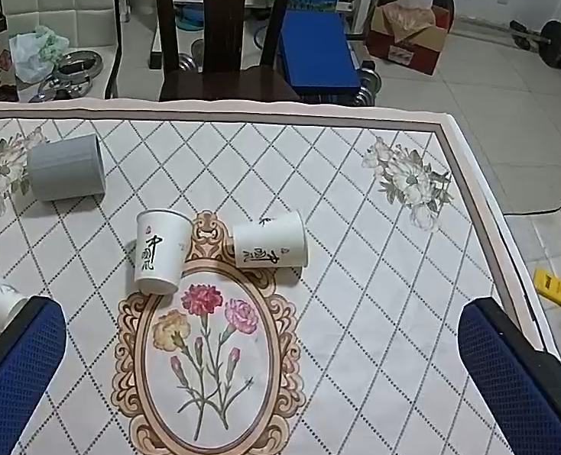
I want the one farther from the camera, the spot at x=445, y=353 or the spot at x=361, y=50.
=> spot at x=361, y=50
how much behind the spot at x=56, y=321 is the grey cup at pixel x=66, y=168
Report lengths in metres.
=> 0.48
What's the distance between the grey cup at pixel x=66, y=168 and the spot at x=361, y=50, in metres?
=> 2.00
